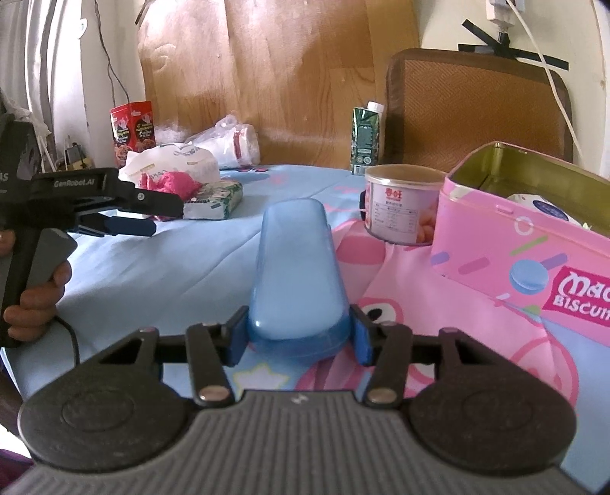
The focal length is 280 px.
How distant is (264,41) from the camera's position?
47.5cm

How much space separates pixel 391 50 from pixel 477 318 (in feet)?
1.515

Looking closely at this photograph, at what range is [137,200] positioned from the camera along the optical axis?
0.170 m

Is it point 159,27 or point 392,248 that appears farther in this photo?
point 159,27

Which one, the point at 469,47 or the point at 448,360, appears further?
the point at 469,47

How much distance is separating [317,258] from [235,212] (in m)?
0.196

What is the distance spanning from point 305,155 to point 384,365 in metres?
0.543

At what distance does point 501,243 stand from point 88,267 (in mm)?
345

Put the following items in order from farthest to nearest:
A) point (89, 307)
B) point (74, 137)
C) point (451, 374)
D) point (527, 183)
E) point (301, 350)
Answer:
point (74, 137)
point (527, 183)
point (89, 307)
point (301, 350)
point (451, 374)

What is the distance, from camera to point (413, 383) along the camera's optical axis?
0.371ft

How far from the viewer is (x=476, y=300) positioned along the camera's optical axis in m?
0.157

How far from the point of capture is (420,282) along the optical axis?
0.180 m

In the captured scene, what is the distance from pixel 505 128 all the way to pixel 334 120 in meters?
0.321

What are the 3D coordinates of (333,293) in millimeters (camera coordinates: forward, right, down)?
(123, 16, 22)

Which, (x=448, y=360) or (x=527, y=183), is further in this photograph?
(x=527, y=183)

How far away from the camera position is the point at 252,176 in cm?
45.1

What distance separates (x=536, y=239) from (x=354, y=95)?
443mm

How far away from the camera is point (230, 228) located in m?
0.276

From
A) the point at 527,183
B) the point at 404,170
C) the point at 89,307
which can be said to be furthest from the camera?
the point at 527,183

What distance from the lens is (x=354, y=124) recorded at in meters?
0.433

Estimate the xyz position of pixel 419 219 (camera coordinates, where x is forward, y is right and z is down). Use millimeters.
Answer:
(213, 98, -20)

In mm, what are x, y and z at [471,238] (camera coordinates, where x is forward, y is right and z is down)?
(159, 112, -3)

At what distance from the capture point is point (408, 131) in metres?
0.439
